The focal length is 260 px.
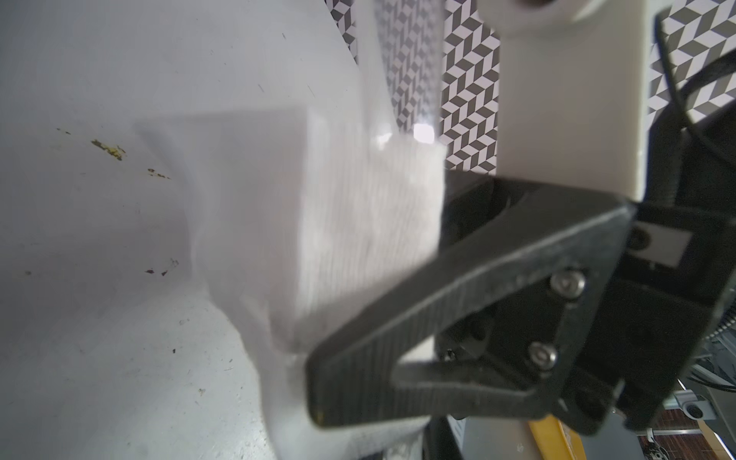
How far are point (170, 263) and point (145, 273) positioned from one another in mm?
15

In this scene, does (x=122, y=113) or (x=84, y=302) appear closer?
(x=84, y=302)

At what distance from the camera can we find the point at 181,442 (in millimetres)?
148

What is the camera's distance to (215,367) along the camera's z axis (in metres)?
0.173

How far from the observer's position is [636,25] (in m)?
0.064

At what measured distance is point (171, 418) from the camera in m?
0.147

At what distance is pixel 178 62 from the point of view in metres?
0.227

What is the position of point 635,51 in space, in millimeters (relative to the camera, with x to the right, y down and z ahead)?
(65, -47, 67)

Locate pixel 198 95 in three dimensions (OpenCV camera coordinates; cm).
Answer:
(-16.9, -12.5, 23.2)

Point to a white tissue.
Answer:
[319, 223]

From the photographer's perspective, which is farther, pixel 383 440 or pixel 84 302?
pixel 84 302

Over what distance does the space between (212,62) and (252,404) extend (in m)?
0.297

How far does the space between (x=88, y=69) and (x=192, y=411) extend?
22.2 cm

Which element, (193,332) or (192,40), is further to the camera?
(192,40)

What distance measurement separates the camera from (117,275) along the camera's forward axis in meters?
0.150

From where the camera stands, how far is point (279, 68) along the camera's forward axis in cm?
34.2

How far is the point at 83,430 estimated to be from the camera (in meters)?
0.123

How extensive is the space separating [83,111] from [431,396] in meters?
0.253
